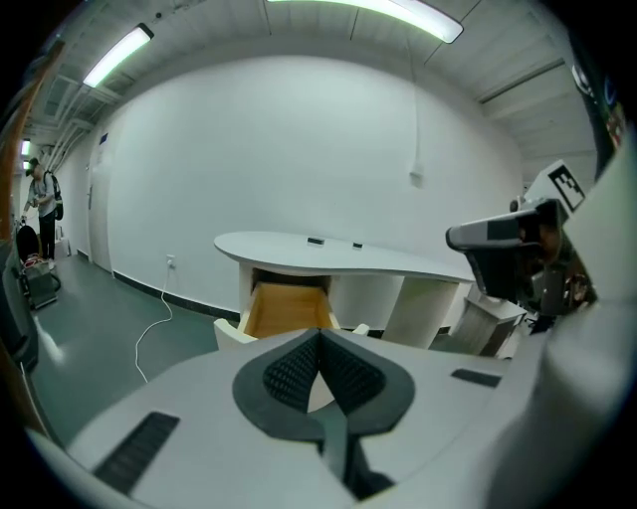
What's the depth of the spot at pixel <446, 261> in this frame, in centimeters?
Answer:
104.3
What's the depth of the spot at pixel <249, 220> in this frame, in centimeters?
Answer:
94.3
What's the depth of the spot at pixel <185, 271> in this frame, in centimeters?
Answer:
100.9
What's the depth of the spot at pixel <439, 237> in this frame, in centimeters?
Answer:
99.3
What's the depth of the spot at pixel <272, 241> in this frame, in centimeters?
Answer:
58.4
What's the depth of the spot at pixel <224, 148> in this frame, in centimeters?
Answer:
82.4
